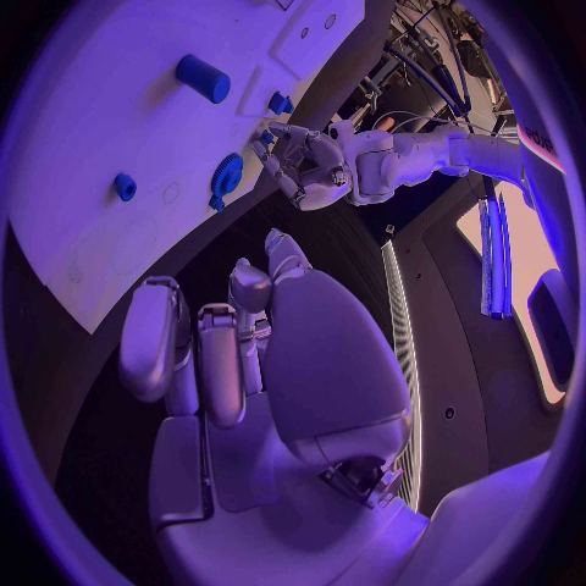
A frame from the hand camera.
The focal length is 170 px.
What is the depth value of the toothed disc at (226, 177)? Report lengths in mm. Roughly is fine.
about 207 millimeters
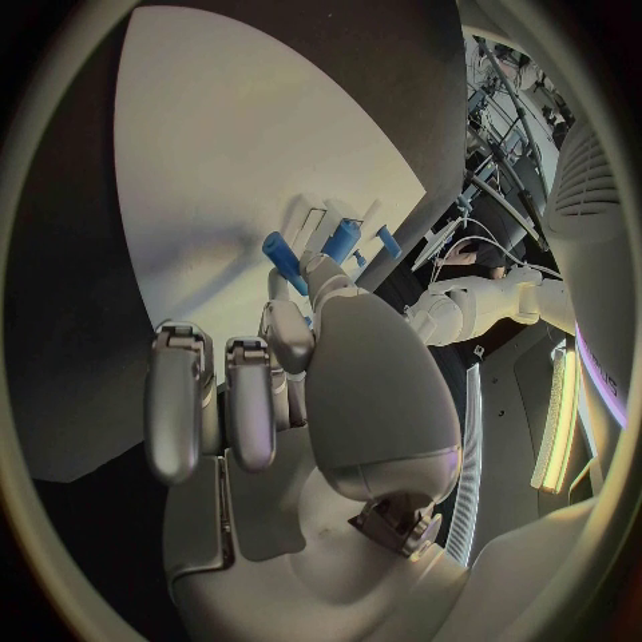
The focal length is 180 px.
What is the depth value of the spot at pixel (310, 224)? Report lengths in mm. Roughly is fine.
about 134 millimeters
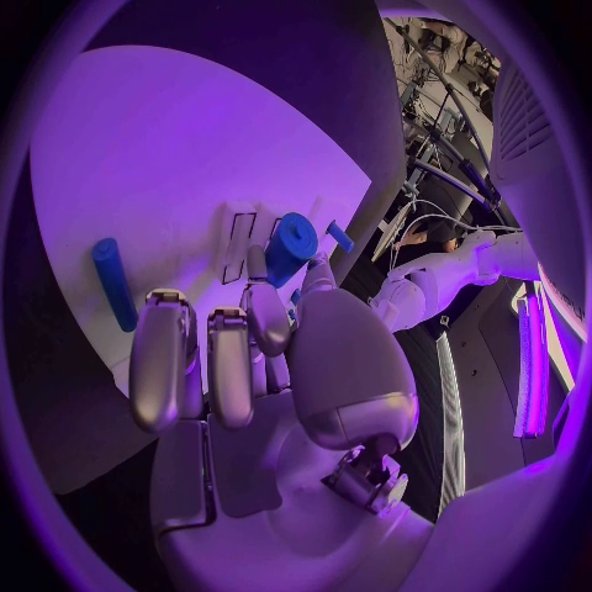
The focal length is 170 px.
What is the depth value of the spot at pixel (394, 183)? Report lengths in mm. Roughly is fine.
about 401 millimeters
